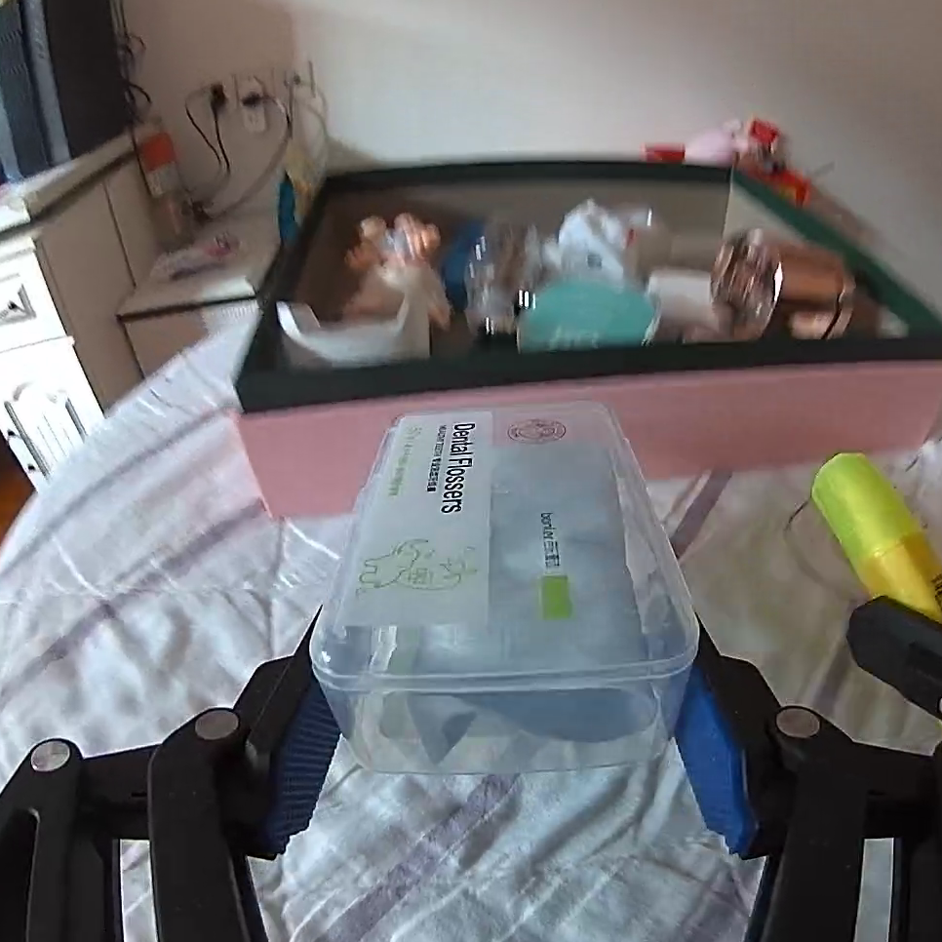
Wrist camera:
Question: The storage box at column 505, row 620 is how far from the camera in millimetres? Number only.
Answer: 94

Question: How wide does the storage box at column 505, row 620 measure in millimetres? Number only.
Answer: 61

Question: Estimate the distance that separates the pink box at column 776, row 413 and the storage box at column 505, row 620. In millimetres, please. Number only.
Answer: 150

